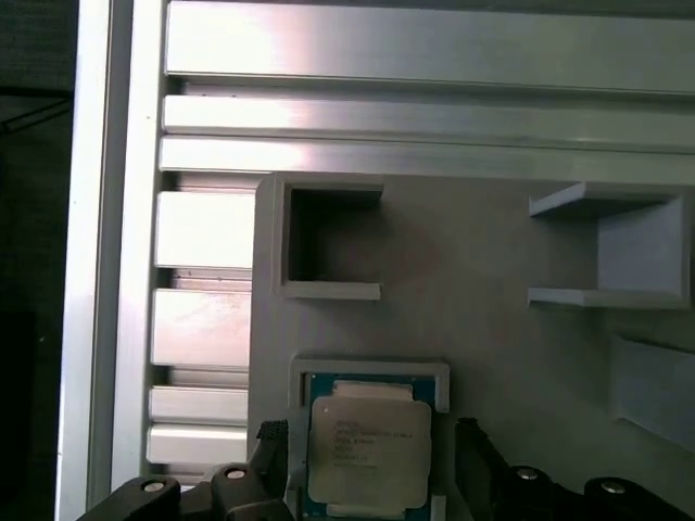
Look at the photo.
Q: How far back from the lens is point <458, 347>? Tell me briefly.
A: Approximately 16.7 cm.
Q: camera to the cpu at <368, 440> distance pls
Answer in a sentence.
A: Its depth is about 15.1 cm.
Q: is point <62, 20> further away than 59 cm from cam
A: yes
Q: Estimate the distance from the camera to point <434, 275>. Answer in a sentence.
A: I'd say 16.7 cm.
